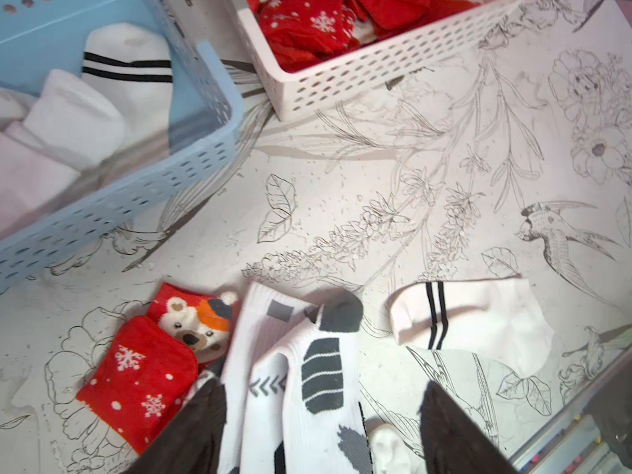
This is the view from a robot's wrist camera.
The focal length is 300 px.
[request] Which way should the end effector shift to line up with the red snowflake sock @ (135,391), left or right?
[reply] Pretty sure it's left.
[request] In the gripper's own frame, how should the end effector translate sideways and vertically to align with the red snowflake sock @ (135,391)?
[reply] Move 0.144 m to the left and 0.120 m down.
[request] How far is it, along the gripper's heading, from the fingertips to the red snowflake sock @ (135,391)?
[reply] About 0.089 m along the axis.
